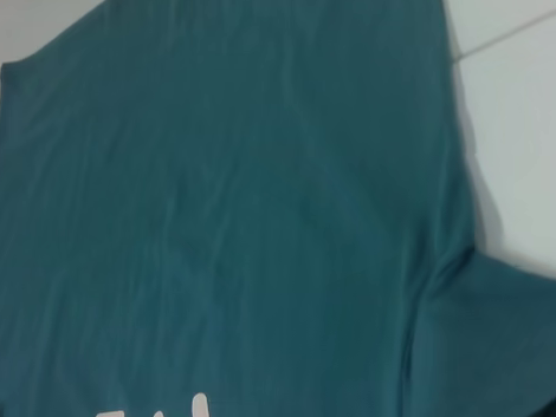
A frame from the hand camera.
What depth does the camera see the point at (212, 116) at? 54.6 cm
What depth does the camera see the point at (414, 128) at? 41.6 cm
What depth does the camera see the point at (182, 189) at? 53.0 cm
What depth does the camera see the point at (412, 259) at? 37.8 cm
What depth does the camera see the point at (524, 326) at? 32.6 cm
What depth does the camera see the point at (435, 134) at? 40.5 cm
